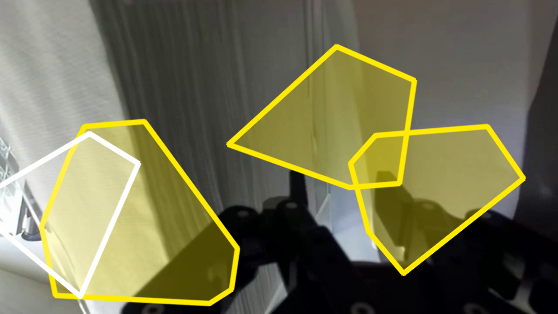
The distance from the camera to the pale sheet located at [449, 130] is 23 cm.
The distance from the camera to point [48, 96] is 11 cm.
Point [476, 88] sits 21 cm from the camera.
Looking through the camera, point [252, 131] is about 17 cm away.
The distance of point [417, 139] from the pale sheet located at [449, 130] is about 2 cm.
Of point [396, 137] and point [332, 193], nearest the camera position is point [396, 137].
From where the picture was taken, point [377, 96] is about 24 cm away.
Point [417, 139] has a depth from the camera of 24 cm.
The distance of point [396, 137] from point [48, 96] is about 21 cm.
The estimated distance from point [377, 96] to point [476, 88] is 6 cm.
